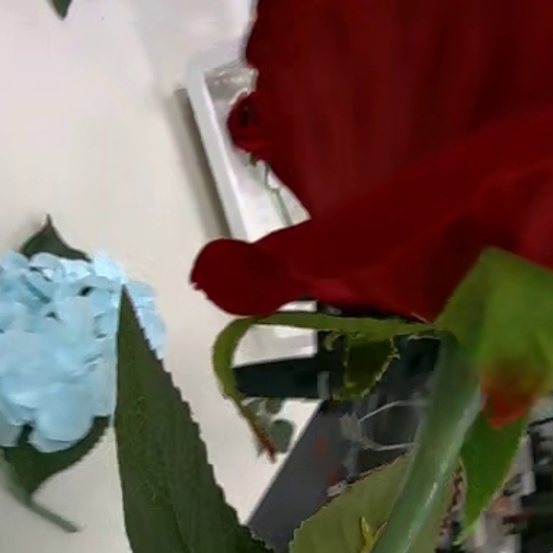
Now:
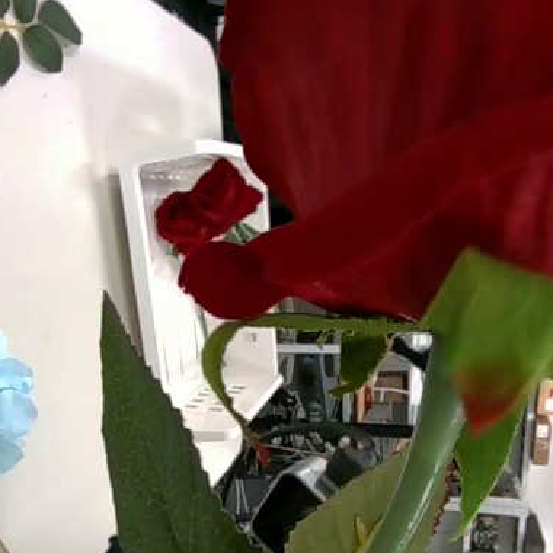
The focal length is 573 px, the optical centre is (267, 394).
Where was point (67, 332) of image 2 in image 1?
[169, 256]
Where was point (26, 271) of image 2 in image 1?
[122, 201]
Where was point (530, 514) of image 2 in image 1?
out of view
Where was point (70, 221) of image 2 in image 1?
[150, 145]
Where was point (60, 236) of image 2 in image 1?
[144, 162]
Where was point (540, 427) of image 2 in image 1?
out of view
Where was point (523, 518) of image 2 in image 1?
out of view
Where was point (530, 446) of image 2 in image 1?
out of view
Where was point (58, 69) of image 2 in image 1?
out of view
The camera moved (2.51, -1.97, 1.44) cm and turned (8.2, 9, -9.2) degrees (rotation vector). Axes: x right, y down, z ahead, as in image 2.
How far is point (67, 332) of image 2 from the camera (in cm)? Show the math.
Same point in image 1: (169, 256)
Lens distortion: small
With the camera's turn undone = (169, 256) rotated by (-8.2, -9, 9.2) degrees = (95, 316)
Disparity in x = 95 - 67 = 28 px
Pixels from centre = 95 - 267 = -172 px
Depth = (focal length · move right - pixels from centre · move ahead) / disparity = (573 · 2.51 - (-172) · 1.44) / 28 = (1438.23 - (-247.68)) / 28 = 1685.91 / 28 = 60.2 cm
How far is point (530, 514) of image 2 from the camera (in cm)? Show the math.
Same point in image 1: out of view, so can't triangulate
Depth by eye ≈ 584.9 cm
